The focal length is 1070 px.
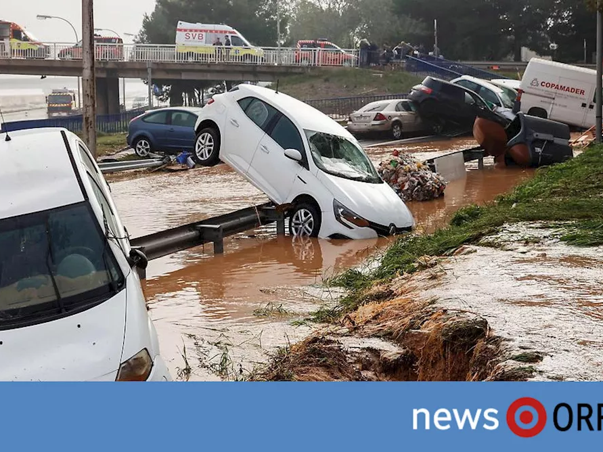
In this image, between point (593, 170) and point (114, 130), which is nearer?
point (593, 170)

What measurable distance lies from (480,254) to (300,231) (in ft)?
15.0

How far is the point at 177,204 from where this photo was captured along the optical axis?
2122 centimetres

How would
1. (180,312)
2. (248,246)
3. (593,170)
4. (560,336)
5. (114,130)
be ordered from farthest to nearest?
1. (114,130)
2. (593,170)
3. (248,246)
4. (180,312)
5. (560,336)

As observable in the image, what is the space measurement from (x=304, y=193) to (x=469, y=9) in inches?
2274

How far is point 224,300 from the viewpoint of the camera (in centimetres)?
1186

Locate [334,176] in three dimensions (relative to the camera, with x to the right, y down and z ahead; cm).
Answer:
(48, -72, 1568)

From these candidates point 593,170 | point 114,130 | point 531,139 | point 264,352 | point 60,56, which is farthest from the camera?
point 60,56

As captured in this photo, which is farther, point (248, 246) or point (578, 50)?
point (578, 50)

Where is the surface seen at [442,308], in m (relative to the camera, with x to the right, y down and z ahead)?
(1.13, 0.67, 8.71)

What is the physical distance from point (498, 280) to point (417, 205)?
10442 mm

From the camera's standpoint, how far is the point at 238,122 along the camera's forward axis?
16753 mm

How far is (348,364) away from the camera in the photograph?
7.91 metres

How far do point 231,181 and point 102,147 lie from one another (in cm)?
1334

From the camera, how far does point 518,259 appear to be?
36.9ft

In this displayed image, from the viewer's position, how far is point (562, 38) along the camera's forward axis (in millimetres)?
68880

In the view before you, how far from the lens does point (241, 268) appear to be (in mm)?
13994

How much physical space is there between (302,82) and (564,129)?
36.1 meters

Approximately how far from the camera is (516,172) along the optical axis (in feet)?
84.5

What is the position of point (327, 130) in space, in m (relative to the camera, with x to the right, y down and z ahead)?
(0.39, -1.47, 16.44)

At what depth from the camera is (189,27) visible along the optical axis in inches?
2537

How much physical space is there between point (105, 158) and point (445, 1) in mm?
44325

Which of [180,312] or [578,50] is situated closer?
[180,312]
